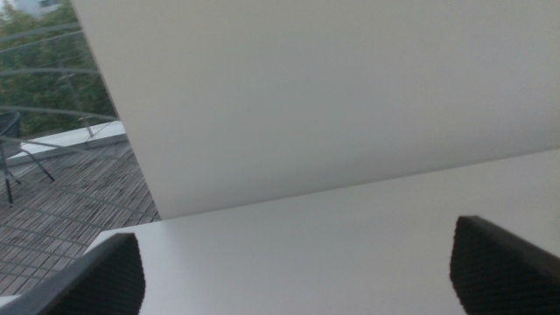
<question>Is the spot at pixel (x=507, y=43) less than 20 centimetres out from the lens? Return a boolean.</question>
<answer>false</answer>
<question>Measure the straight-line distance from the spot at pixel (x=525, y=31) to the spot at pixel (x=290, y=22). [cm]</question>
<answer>32.2 centimetres</answer>
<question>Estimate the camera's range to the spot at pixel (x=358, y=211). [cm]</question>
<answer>52.3 centimetres</answer>
